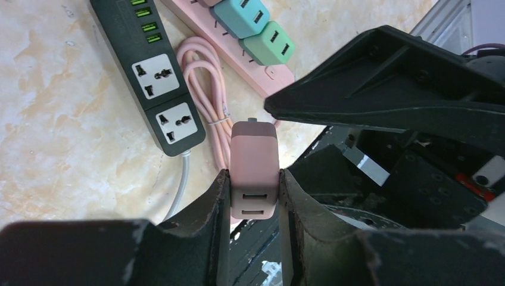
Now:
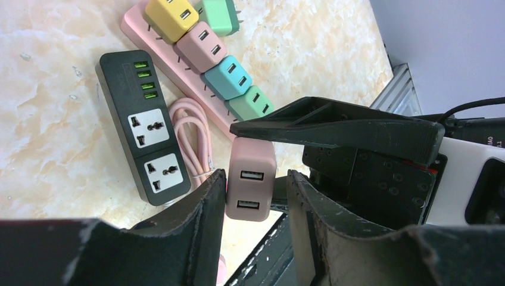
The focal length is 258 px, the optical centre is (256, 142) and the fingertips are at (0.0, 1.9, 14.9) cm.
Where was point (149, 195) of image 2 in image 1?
[164, 147]
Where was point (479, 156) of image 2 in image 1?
out of view
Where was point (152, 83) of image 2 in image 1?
[153, 22]
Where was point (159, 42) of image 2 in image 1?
out of view
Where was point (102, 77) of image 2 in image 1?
[96, 18]
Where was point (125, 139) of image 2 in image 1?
[133, 89]
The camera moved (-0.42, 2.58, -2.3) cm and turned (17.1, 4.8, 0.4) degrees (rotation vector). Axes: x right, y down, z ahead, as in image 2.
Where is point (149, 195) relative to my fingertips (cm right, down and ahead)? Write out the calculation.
In image 1: (164, 147)
Lens distortion: small
Corrected for the turn = (164, 147) rotated by (-17.1, -4.8, -0.4) degrees = (133, 229)
Parallax in y = 229 - 195 = 34 px
Pixels from centre = 229 - 142 = 87 px
Depth = (focal length × move down - pixels from centre × move ahead) / parallax = (258 × 2.58 - 87 × (-2.3)) / 34 = (665.64 - (-200.1)) / 34 = 865.74 / 34 = 25.5 cm
Right of the camera = (x - centre x) × depth / focal length = (149 - 256) × 25.5 / 258 = -10.6 cm
Down from the camera = (y - centre y) × depth / focal length = (195 - 142) × 25.5 / 258 = 5.2 cm
From the fingertips = (right, down, depth) - fingertips = (-10.6, 5.2, 25.5) - (0.0, 1.9, 14.9) = (-10.6, 3.3, 10.6) cm
Would closing now pinch that exact spot? no
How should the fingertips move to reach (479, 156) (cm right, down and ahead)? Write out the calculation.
In image 1: out of view, so can't triangulate
Estimated depth ≈ 14.1 cm
Right of the camera ≈ 12.4 cm
Down from the camera ≈ 0.7 cm
From the fingertips = (right, down, depth) - fingertips = (12.4, 0.7, 14.1) - (0.0, 1.9, 14.9) = (12.4, -1.2, -0.8) cm
Would closing now pinch that exact spot? no
